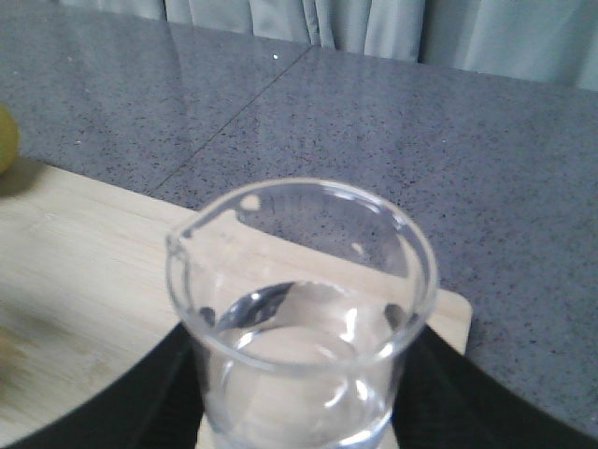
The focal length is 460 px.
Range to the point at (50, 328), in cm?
21.6 centimeters
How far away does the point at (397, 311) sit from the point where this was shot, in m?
0.109 meters
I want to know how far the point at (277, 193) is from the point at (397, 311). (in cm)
4.0 centimeters
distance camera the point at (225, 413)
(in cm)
9.6 centimeters
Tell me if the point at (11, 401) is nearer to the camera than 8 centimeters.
nope
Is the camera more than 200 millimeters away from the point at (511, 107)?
yep
